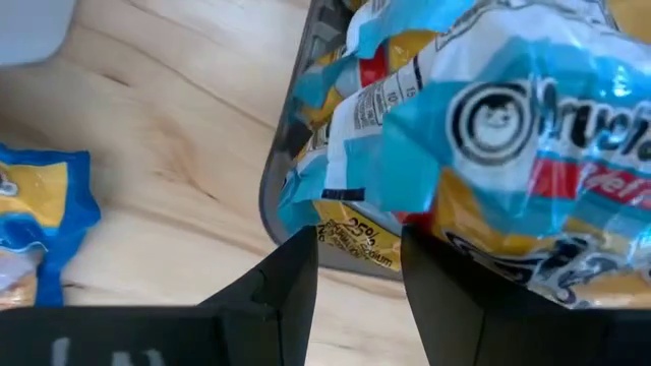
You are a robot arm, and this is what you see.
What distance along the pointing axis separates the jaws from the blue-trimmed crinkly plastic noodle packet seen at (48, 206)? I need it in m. The blue-trimmed crinkly plastic noodle packet seen at (48, 206) is 0.034 meters ahead.
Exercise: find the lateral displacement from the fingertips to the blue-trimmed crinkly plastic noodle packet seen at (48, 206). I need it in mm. 133 millimeters left, roughly.
